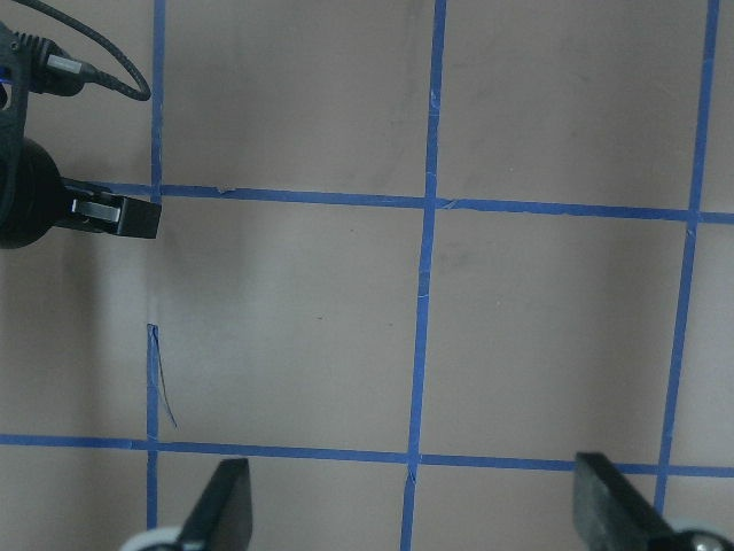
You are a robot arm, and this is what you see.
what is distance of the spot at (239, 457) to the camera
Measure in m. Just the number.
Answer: 0.505
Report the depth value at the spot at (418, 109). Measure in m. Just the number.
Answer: 0.469
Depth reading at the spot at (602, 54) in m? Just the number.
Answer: 0.463
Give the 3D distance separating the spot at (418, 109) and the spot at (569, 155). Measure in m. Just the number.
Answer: 0.140
